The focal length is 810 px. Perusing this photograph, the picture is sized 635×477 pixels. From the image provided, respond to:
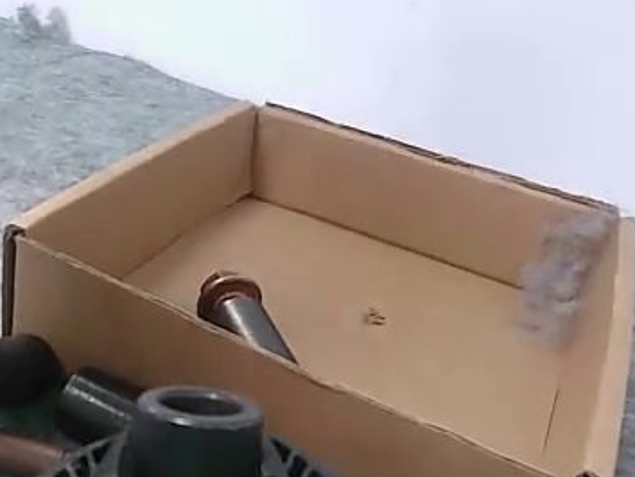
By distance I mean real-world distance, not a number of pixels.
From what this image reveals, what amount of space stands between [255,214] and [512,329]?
110mm

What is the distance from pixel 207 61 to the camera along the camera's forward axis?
18.39 inches

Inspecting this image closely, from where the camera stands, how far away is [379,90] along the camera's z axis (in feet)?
1.431

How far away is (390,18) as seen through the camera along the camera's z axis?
42.3cm

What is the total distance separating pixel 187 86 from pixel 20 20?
12.7 centimetres

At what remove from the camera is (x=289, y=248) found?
12.30 inches

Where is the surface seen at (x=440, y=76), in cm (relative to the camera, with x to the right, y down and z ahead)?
(6.1, -8.2, 42.3)

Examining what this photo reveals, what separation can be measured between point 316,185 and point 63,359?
14.8cm

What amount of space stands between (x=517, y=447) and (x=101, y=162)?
21.2 centimetres

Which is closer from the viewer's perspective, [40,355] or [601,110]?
[40,355]

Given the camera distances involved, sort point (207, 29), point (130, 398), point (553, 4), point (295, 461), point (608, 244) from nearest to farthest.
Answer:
point (295, 461)
point (130, 398)
point (608, 244)
point (553, 4)
point (207, 29)

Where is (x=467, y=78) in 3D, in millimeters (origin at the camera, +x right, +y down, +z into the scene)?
(74, -79, 418)

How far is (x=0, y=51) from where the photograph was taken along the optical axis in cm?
45.2

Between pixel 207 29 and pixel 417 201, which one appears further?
pixel 207 29

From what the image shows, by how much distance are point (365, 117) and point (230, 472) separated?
1.155 ft

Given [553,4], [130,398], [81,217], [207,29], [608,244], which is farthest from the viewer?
[207,29]

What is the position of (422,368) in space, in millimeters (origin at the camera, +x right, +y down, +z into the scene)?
(34, 42, 261)

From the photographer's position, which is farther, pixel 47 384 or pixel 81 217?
pixel 81 217

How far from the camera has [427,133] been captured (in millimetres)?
434

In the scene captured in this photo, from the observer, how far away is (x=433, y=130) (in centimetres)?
43.2

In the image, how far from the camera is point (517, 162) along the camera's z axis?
42.2cm

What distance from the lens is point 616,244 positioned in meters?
0.278

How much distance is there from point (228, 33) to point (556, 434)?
30.8cm
